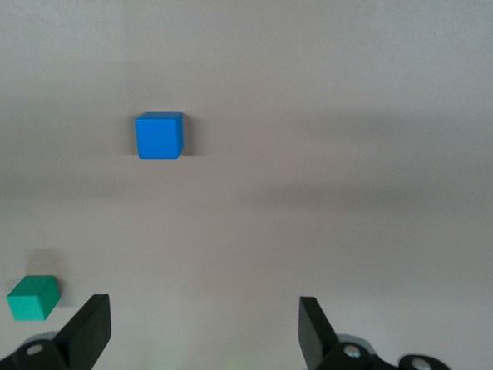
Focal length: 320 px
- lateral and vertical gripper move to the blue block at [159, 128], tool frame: left: 6.9 cm, then up: 10.4 cm
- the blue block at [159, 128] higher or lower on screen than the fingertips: higher
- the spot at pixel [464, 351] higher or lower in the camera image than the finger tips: lower
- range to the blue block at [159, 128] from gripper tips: 26.1 cm
